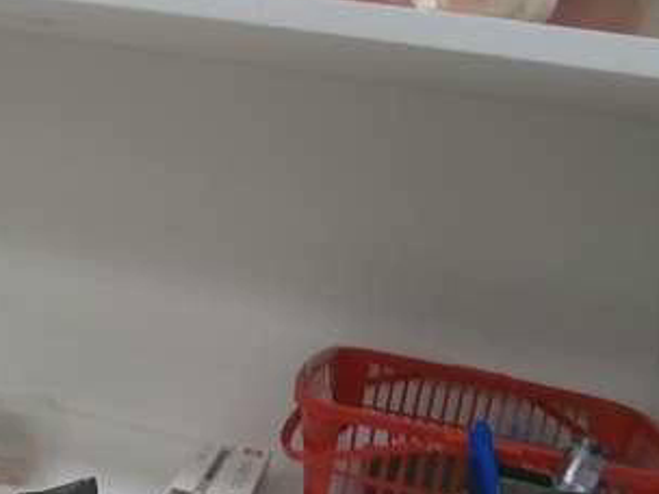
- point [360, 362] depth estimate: 27 inches
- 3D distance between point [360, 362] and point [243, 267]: 5 inches
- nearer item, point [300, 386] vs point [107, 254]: point [300, 386]
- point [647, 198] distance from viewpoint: 26 inches
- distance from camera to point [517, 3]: 18 inches
